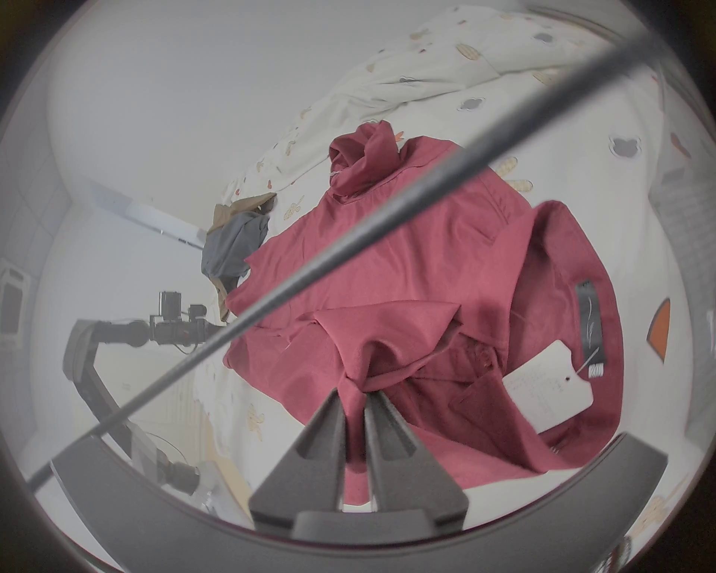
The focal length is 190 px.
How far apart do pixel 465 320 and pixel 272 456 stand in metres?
0.36

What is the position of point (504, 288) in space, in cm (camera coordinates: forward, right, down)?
(10.8, 9.6, 0.1)

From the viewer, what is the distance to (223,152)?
918 millimetres

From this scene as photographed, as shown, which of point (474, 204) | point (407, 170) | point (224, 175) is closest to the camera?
point (474, 204)

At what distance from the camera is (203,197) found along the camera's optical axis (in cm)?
130.5

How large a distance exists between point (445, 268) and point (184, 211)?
93.67 inches

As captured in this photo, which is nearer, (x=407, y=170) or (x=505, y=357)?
(x=505, y=357)

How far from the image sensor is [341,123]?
38.9 cm

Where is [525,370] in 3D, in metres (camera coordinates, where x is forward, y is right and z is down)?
(0.098, 0.113, 0.056)

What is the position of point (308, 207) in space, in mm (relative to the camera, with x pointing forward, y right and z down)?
(423, -113, -184)

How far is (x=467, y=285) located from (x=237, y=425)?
0.54m

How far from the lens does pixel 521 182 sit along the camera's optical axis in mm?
137

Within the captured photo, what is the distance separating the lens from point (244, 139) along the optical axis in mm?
842

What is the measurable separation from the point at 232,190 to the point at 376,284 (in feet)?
4.19

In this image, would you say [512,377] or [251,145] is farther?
[251,145]

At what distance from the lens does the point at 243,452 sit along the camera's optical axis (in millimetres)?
310

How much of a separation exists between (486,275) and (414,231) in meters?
0.09

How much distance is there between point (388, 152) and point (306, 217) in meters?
0.19

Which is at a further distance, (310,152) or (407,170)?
(310,152)

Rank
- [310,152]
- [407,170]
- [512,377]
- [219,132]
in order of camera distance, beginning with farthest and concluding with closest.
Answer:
[219,132]
[310,152]
[407,170]
[512,377]

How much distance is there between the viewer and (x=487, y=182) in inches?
5.77

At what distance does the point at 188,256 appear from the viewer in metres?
2.63

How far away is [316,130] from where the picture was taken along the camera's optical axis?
1.431 ft
